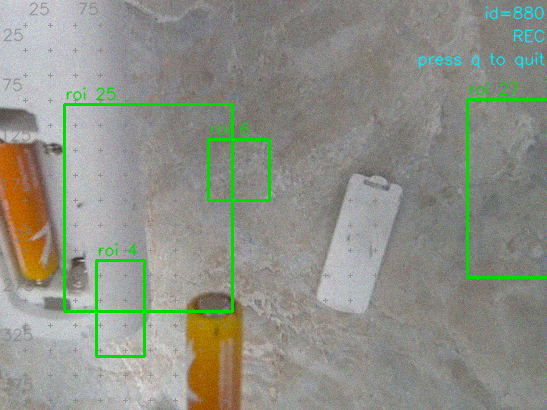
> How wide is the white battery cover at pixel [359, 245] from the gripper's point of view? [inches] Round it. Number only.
1
